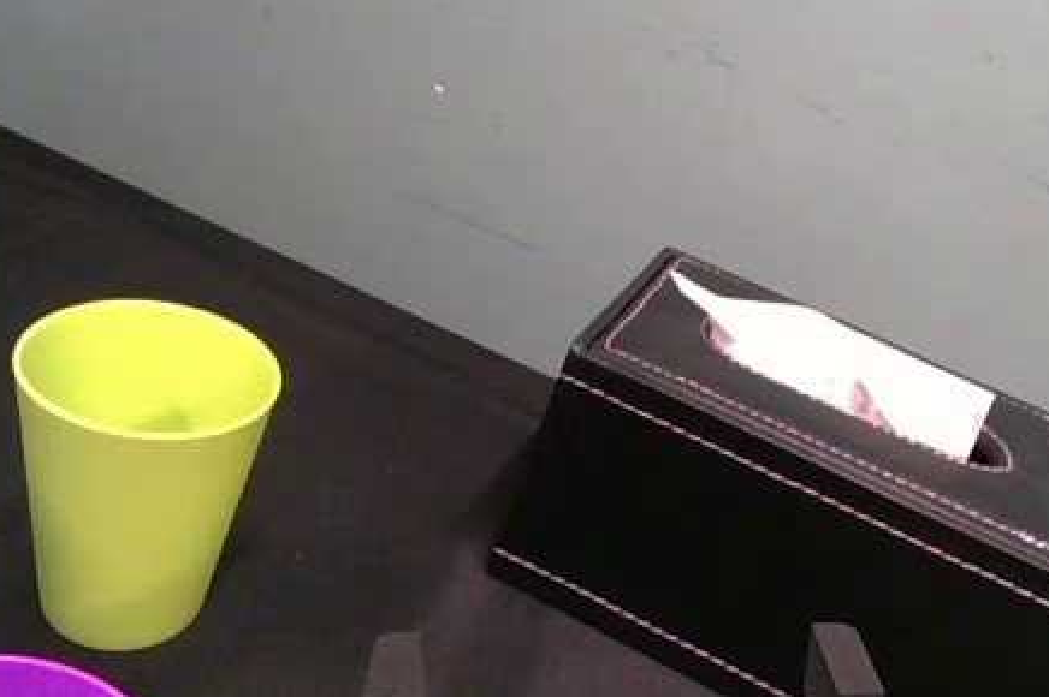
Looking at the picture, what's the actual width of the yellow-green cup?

Roughly 55 millimeters.

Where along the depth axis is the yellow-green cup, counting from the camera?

Roughly 275 millimeters.

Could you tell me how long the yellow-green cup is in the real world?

Roughly 95 millimeters.

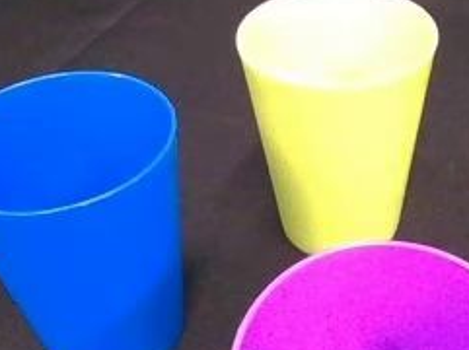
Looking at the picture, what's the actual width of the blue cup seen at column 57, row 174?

Roughly 56 millimeters.

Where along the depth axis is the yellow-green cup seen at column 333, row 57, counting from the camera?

Roughly 278 millimeters.

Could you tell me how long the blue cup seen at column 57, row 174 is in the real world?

Roughly 92 millimeters.

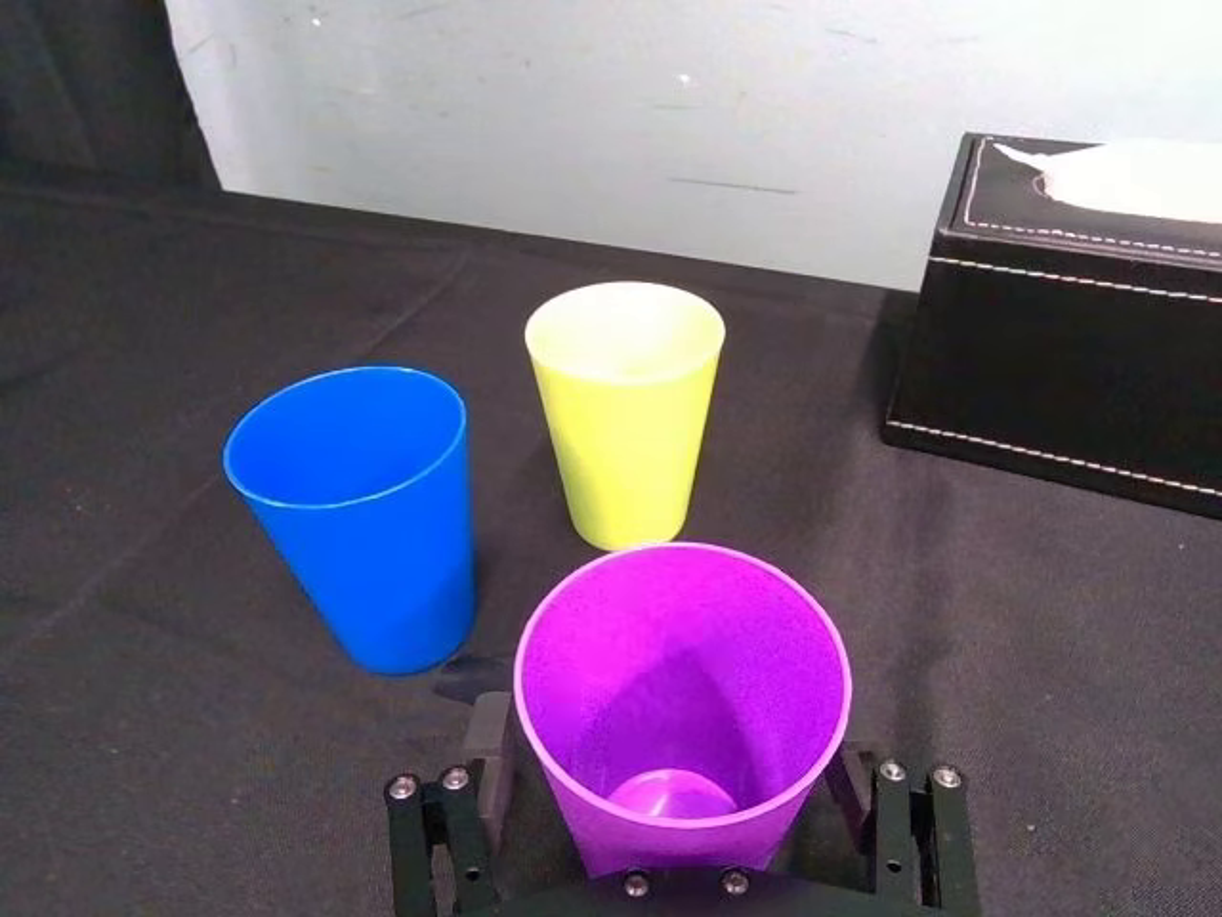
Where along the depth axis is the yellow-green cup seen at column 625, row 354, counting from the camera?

Roughly 277 millimeters.

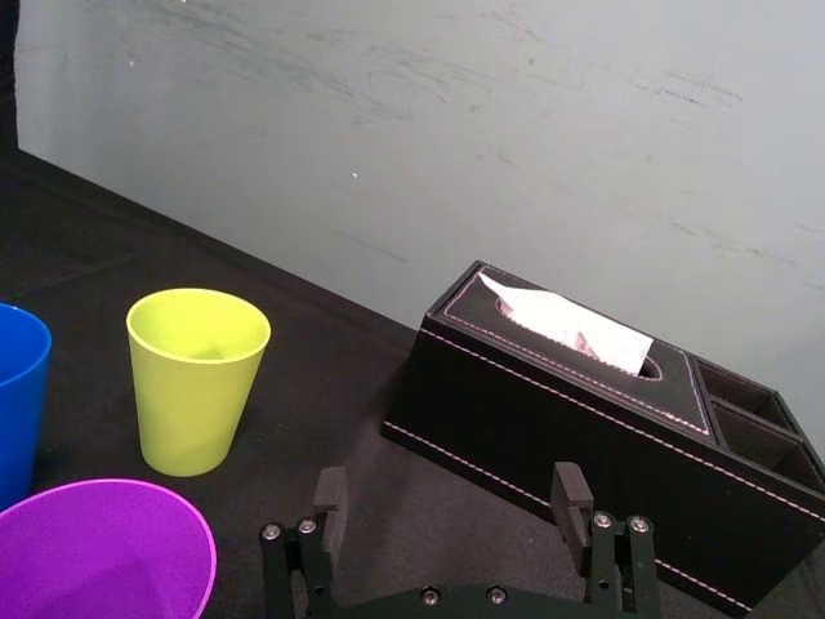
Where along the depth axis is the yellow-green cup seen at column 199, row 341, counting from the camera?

Roughly 275 millimeters.

